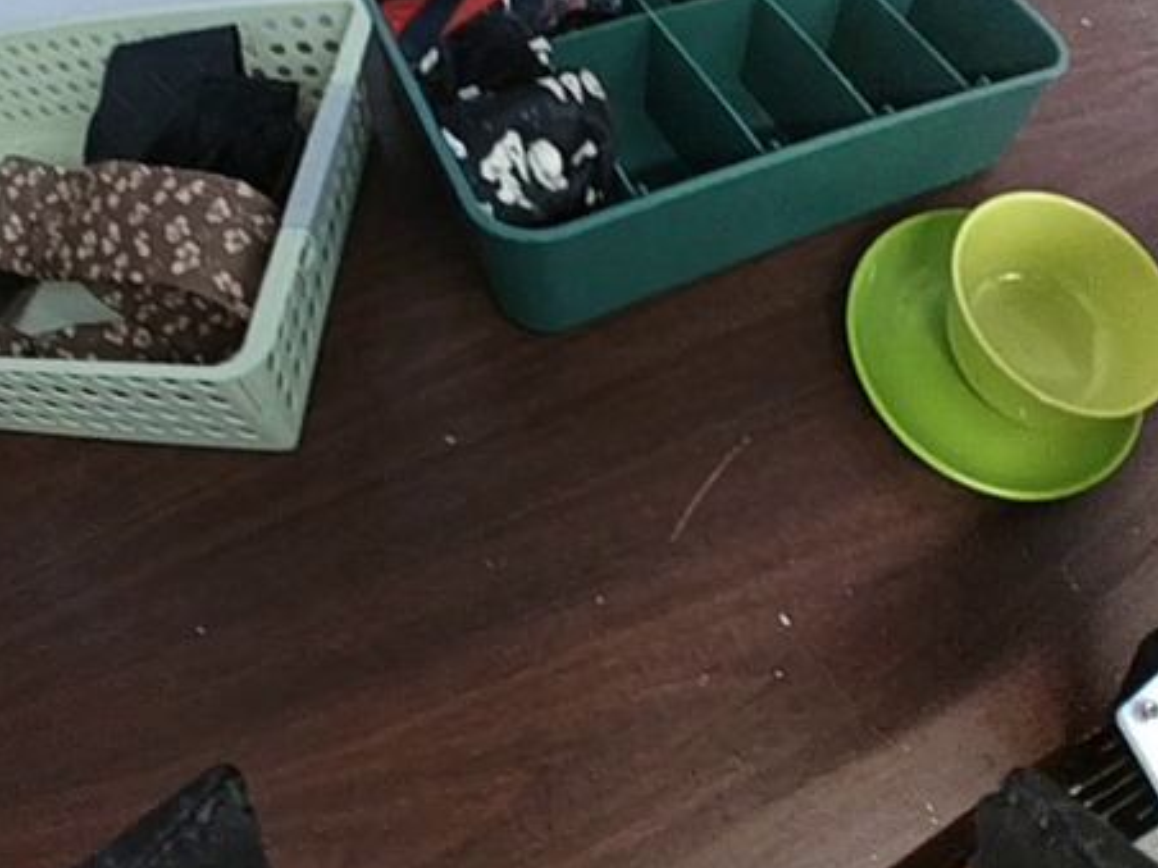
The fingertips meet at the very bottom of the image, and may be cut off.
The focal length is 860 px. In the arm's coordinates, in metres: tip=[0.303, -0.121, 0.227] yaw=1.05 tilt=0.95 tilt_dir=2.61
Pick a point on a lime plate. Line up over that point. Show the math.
Lime plate: at (897, 346)
Going straight down, the gripper lands at: (605, 835)
Error right in the image ~ 0.127 m
Error up in the image ~ 0.200 m
Image right, in the arm's axes = (cos(yaw), sin(yaw)) = (cos(1.05), sin(1.05)) = (0.498, 0.867)
Image up, in the arm's axes = (-sin(yaw), cos(yaw)) = (-0.867, 0.498)
Move = error right * image right + error up * image up = 0.127 * (0.498, 0.867) + 0.200 * (-0.867, 0.498) = (-0.110, 0.210) m
Goal = tip + move = (0.303, -0.121) + (-0.110, 0.210) = (0.193, 0.089) m
Length of the move = sqrt((-0.110)**2 + 0.210**2) = 0.237 m
Lined up to begin with (within 0.02 m)? 0.237 >= 0.02, so no
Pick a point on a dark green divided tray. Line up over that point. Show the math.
Dark green divided tray: at (795, 167)
Going straight down, the gripper lands at: (605, 835)
Error right in the image ~ 0.071 m
Error up in the image ~ 0.238 m
Image right, in the arm's axes = (cos(yaw), sin(yaw)) = (cos(1.05), sin(1.05)) = (0.498, 0.867)
Image up, in the arm's axes = (-sin(yaw), cos(yaw)) = (-0.867, 0.498)
Move = error right * image right + error up * image up = 0.071 * (0.498, 0.867) + 0.238 * (-0.867, 0.498) = (-0.171, 0.180) m
Goal = tip + move = (0.303, -0.121) + (-0.171, 0.180) = (0.132, 0.059) m
Length of the move = sqrt((-0.171)**2 + 0.180**2) = 0.248 m
Lined up to begin with (within 0.02 m)? 0.248 >= 0.02, so no
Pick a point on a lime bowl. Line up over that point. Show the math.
Lime bowl: at (1064, 295)
Going straight down, the gripper lands at: (605, 835)
Error right in the image ~ 0.216 m
Error up in the image ~ 0.226 m
Image right, in the arm's axes = (cos(yaw), sin(yaw)) = (cos(1.05), sin(1.05)) = (0.498, 0.867)
Image up, in the arm's axes = (-sin(yaw), cos(yaw)) = (-0.867, 0.498)
Move = error right * image right + error up * image up = 0.216 * (0.498, 0.867) + 0.226 * (-0.867, 0.498) = (-0.088, 0.300) m
Goal = tip + move = (0.303, -0.121) + (-0.088, 0.300) = (0.215, 0.179) m
Length of the move = sqrt((-0.088)**2 + 0.300**2) = 0.313 m
Lined up to begin with (within 0.02 m)? 0.313 >= 0.02, so no
